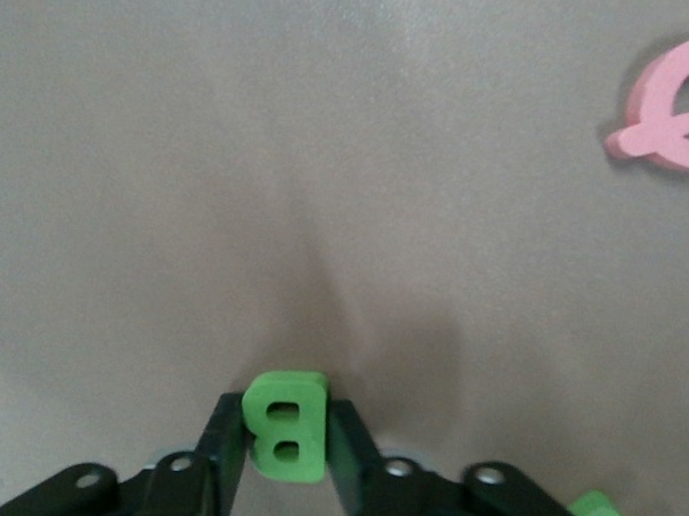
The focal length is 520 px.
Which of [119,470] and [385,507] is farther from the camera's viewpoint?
[119,470]

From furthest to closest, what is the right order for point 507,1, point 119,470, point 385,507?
point 119,470
point 507,1
point 385,507

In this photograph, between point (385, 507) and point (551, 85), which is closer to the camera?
point (385, 507)

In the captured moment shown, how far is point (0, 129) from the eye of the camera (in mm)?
146

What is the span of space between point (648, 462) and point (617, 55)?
113mm

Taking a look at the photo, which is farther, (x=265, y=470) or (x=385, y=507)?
(x=265, y=470)

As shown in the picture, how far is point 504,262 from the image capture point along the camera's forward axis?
0.473 ft

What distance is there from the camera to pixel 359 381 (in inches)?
5.98

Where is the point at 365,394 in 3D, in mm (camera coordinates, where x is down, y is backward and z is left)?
(40, -153, -6)

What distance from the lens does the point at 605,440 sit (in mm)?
151

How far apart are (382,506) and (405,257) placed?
6.7cm

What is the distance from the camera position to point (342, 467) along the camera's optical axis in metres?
0.132

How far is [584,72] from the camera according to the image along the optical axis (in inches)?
5.32

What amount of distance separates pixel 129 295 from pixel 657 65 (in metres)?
0.155

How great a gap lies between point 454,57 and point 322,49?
0.035m

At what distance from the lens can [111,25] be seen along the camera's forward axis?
0.139 meters

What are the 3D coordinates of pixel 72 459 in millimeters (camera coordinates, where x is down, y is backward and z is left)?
(65, -162, 88)

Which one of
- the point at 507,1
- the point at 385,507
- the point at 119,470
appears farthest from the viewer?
the point at 119,470

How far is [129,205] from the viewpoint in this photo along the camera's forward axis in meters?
0.147

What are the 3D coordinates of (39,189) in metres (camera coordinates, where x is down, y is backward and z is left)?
(-0.020, -0.148, 0.091)

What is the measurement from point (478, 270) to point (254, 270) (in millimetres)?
63

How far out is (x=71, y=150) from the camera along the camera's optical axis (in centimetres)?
14.6

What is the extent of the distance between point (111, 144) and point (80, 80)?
0.020 meters
